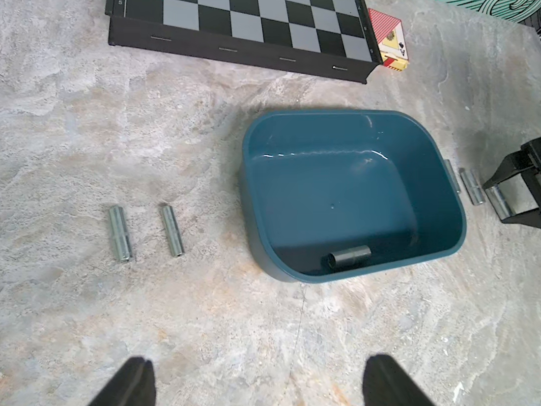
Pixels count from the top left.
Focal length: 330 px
Input: In a straight line, how far is the shorter socket at (175, 245) from the fingertips?
Output: 22.6 cm.
